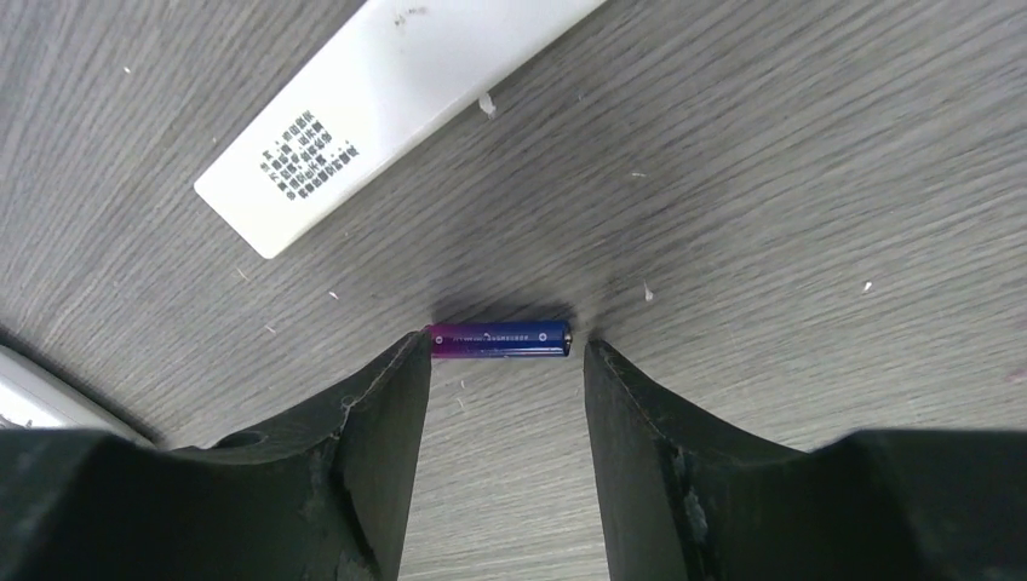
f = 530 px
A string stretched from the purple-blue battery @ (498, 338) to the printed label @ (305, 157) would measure 7 cm.
